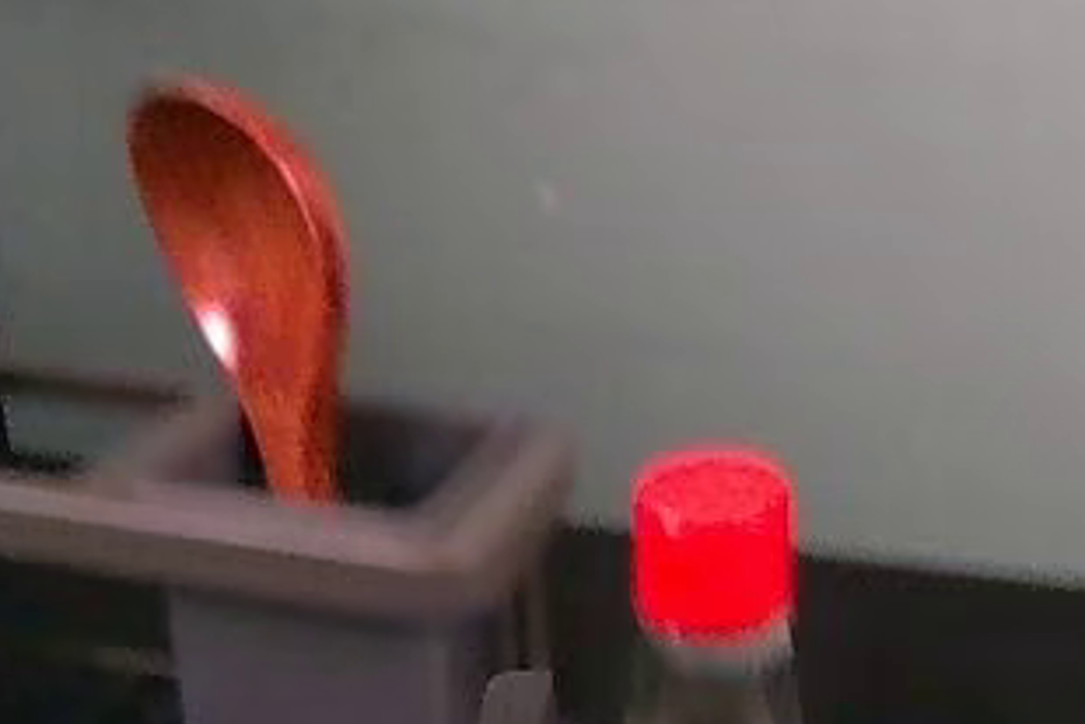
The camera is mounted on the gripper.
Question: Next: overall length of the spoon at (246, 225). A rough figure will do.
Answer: It's about 8 cm long.

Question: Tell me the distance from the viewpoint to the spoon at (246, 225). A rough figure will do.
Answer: The depth is 29 cm.

